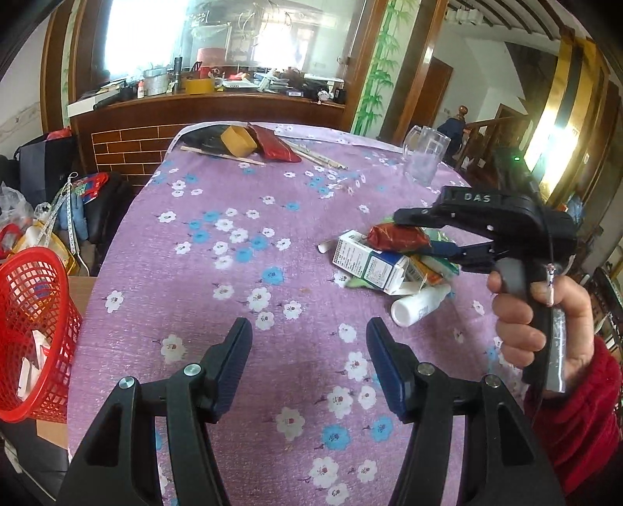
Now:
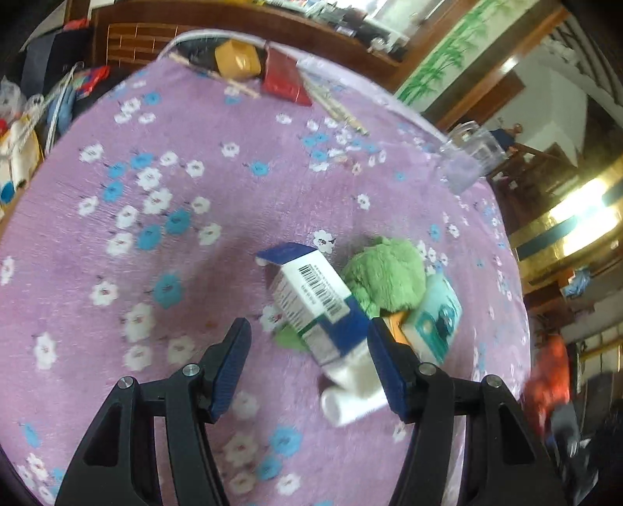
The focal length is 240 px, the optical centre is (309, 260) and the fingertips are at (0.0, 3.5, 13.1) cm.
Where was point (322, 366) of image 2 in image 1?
[383, 289]
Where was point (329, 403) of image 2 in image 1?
[399, 311]
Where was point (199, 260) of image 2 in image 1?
[285, 257]
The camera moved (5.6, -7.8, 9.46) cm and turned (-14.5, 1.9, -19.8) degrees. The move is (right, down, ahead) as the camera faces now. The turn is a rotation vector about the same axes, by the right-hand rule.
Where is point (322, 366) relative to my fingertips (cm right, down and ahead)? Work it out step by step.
In image 1: (383, 289)
Lens distortion: small
Without the rotation = (383, 289) rotated by (14.5, -1.9, 19.8) degrees = (370, 251)
Parallax in y = 251 - 366 = -115 px
Pixels from centre = 251 - 260 = -9 px
Depth = (focal length · move down - pixels from centre · move ahead) / parallax = (240 · (-7.8) - (-9) · 9.46) / (-115) = (-1872 - (-85.14)) / (-115) = -1786.86 / (-115) = 15.5 cm
Right of the camera ≈ 0.9 cm
Down from the camera ≈ 7.4 cm
From the fingertips = (right, down, depth) - fingertips = (0.9, 7.4, 15.5) - (0.0, 3.5, 13.1) = (0.9, 3.9, 2.4) cm
Is that point where the fingertips would close? no
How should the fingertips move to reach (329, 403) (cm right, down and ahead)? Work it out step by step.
In image 1: (399, 311)
Lens distortion: too large to triangulate
Depth ≈ 14.4 cm
Right of the camera ≈ 1.4 cm
Down from the camera ≈ 9.9 cm
From the fingertips = (right, down, depth) - fingertips = (1.4, 9.9, 14.4) - (0.0, 3.5, 13.1) = (1.4, 6.4, 1.3) cm
Is that point where the fingertips would close? no
